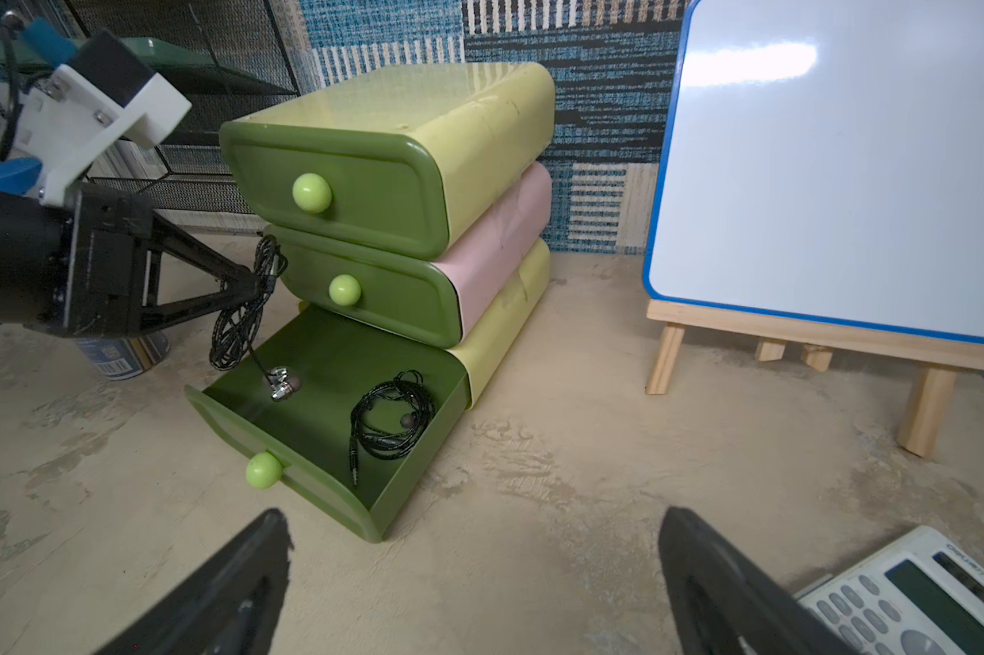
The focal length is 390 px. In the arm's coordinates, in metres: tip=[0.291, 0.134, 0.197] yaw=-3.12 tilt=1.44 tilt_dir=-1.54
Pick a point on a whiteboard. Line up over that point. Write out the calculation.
Whiteboard: at (858, 169)
Going straight down, the gripper lands: below the picture
Gap right in the picture ≈ 0.256 m
Gap up in the picture ≈ 0.217 m
Picture right, in the arm's axes = (cos(yaw), sin(yaw)) = (cos(-3.12), sin(-3.12)) = (-1.000, -0.022)
Picture up, in the arm's axes = (-sin(yaw), cos(yaw)) = (0.022, -1.000)
Move = gap right * picture right + gap up * picture up = 0.256 * (-1.000, -0.022) + 0.217 * (0.022, -1.000) = (-0.251, -0.223) m
Goal = tip + move = (0.291, 0.134) + (-0.251, -0.223) = (0.040, -0.089) m
Distance to move = sqrt((-0.251)^2 + (-0.223)^2) = 0.336 m
Lined up already (within 0.02 m)? 0.336 >= 0.02, so no
